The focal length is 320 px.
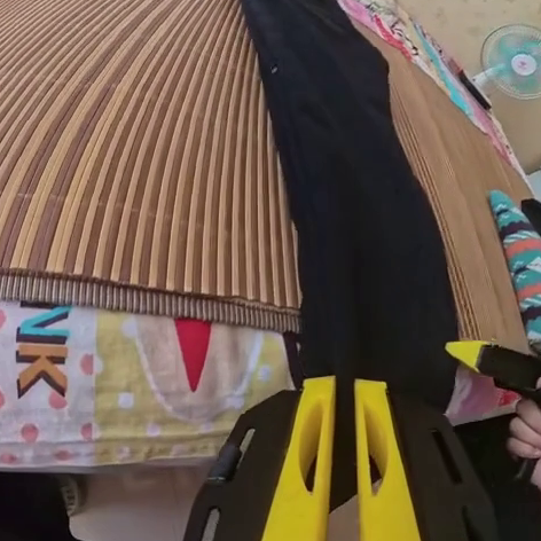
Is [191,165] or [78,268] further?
[191,165]

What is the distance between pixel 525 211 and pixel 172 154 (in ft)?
3.08

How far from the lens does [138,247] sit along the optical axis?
223 mm

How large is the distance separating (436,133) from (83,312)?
83.3 cm

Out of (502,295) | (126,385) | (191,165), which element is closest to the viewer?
(126,385)

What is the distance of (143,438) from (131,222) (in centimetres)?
14.9

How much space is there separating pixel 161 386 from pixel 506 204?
0.96 meters

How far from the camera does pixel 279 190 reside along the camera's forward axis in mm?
325

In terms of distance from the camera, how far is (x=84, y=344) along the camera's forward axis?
0.18 metres

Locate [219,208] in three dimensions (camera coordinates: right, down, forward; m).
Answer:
(-0.042, -0.052, 0.276)

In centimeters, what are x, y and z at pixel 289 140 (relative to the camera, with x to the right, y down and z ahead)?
(1.4, -13.7, 34.0)

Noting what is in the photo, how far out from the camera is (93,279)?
7.76 inches

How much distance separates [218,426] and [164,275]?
0.12 m

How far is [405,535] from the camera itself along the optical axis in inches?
1.93

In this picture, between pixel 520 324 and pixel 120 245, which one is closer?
pixel 120 245

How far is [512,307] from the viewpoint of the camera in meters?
0.60

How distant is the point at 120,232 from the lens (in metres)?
0.22

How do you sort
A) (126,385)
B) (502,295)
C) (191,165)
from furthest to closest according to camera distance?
(502,295) > (191,165) > (126,385)

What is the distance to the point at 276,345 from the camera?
254 mm

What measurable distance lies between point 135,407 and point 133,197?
0.15 meters

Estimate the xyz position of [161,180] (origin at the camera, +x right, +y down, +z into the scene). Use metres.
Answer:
(-0.087, -0.074, 0.259)

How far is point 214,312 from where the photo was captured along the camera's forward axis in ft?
0.76
